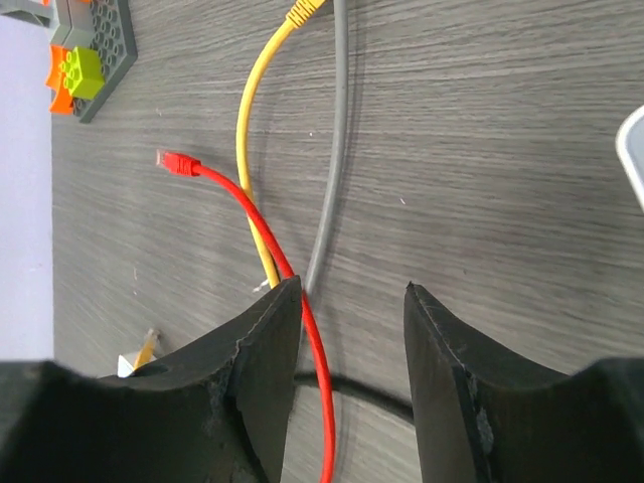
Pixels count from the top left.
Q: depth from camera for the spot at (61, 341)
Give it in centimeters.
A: approx. 56.8 cm
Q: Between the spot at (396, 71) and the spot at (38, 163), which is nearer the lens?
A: the spot at (396, 71)
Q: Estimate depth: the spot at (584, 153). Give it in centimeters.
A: approx. 14.1 cm
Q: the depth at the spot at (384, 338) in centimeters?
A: approx. 20.6 cm
